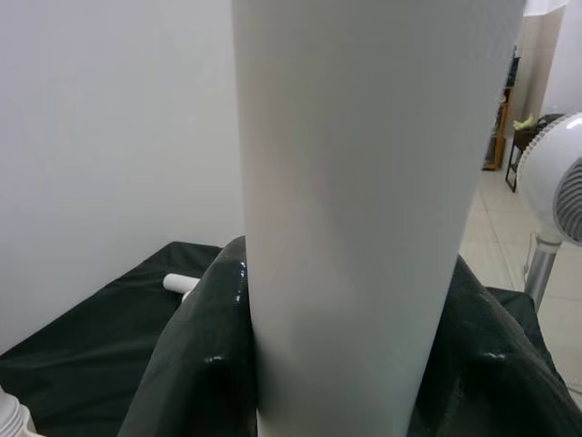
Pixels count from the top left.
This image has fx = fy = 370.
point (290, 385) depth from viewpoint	6.1 centimetres
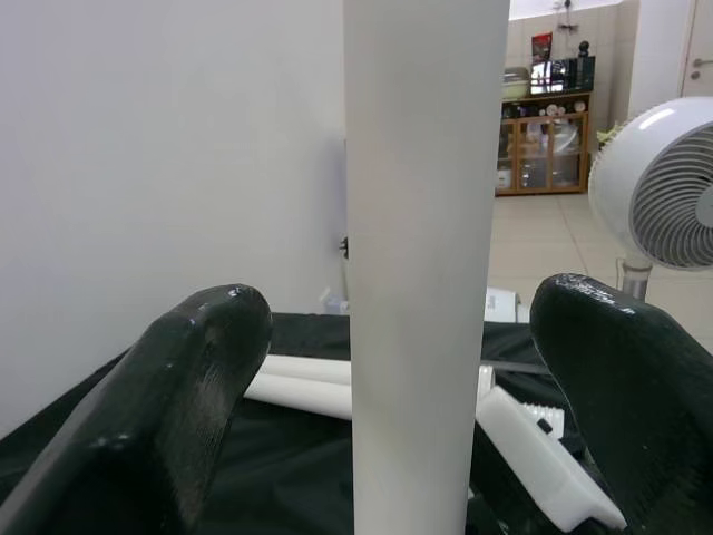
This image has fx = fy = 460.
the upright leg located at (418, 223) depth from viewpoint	9.5 centimetres
